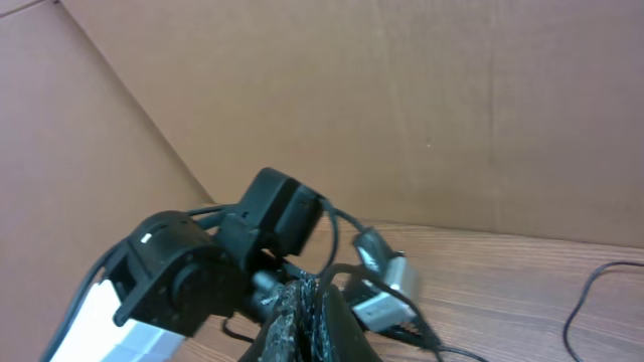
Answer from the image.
Can you estimate how far the grey-silver plug housing at 387,277 is from the spot at pixel 386,106 in cm? About 37.1 cm
Camera-to-spot at pixel 496,303 range in cm? About 55.0 cm
What depth would a depth sensor at the camera report for the spot at pixel 79,85 in cm? About 80.2 cm
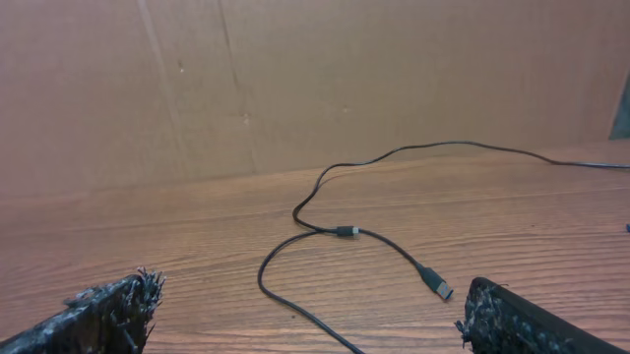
Can you estimate how far the silver-tipped plug at 440,288 is from the inline connector at 345,231 in cm? About 14.1 cm
Camera-to-inline connector at 345,231 range in cm? About 42.3 cm
What depth would a depth sensor at the camera report for the silver-tipped plug at 440,288 in cm? About 31.6 cm
